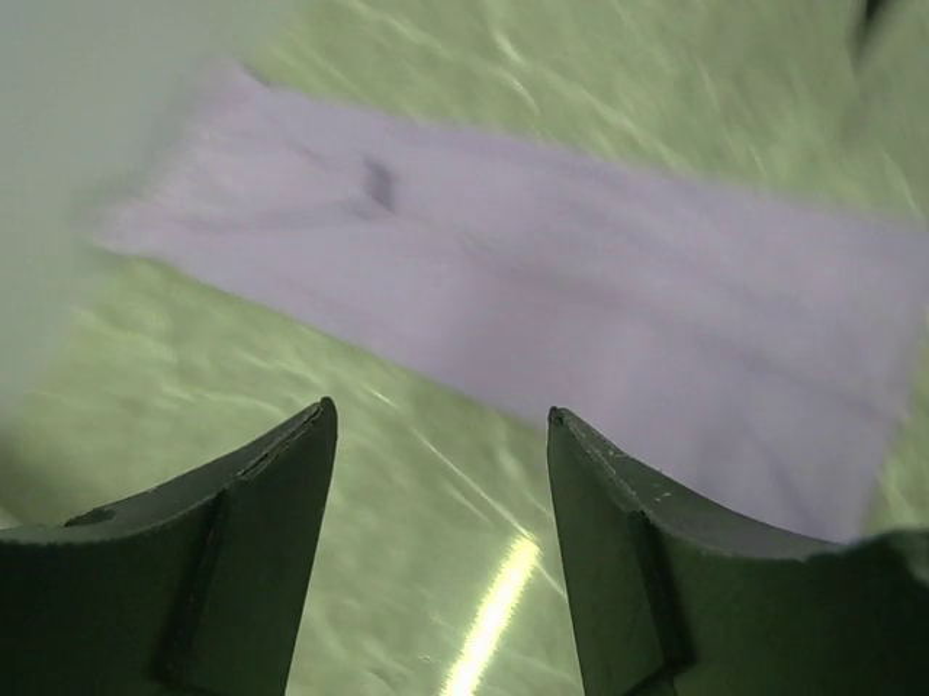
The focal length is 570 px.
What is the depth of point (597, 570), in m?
0.096
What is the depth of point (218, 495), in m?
0.086
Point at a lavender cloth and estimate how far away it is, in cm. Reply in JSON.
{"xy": [727, 329], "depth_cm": 38.9}
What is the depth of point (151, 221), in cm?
56.4
